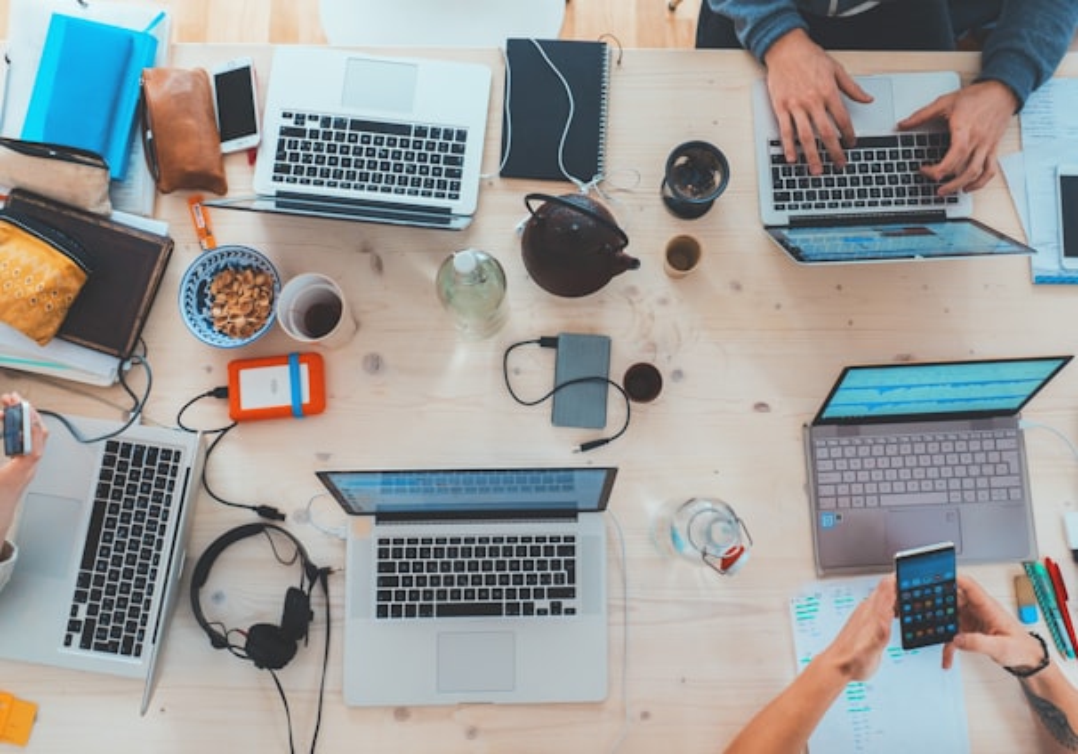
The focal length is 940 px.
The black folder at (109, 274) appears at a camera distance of 4.3 ft.
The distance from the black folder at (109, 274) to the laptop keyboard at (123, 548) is 1.2 ft.
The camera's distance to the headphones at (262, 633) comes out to 3.9 ft.
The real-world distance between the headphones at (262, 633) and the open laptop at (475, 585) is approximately 0.9 ft.
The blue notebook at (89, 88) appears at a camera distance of 4.3 ft.
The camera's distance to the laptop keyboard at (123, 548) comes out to 4.0 ft.
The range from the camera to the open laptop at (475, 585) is 4.1 ft.
